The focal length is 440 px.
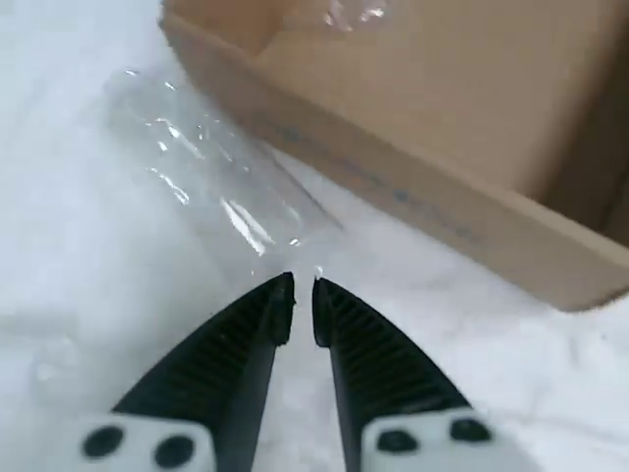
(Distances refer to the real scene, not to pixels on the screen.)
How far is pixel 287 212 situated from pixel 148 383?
8.7cm

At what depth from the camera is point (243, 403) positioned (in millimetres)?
91

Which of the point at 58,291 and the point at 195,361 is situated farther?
the point at 58,291

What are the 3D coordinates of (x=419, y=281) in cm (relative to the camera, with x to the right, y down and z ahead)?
(3.3, 1.6, 15.4)

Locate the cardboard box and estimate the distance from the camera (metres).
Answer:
(394,187), 0.138 metres

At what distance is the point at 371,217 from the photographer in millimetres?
162

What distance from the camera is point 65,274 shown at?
0.557 ft

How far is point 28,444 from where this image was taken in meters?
0.156

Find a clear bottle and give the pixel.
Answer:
(205,187)

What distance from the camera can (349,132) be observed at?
12.4 centimetres

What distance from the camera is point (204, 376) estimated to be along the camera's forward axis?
0.309ft

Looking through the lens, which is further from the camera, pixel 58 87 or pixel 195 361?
pixel 58 87

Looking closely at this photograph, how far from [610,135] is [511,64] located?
0.150 ft

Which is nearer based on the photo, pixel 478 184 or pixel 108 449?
pixel 108 449

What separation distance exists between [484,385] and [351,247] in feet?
0.209

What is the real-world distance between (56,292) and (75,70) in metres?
0.095

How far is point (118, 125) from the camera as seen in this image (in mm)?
181

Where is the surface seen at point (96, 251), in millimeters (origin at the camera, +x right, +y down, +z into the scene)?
(-87, 6, 170)

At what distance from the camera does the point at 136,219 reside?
0.170 metres
